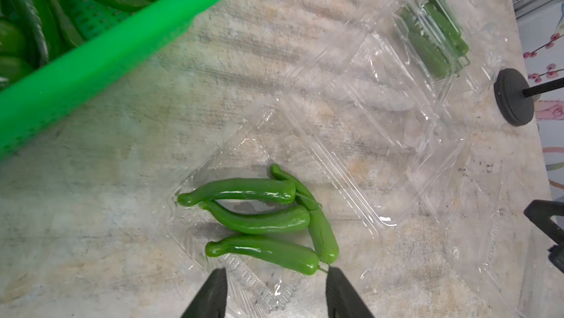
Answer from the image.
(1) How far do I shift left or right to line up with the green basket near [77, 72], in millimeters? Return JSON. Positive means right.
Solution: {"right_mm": -93}
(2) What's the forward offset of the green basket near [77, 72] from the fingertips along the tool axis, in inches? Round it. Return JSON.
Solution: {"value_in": 2}
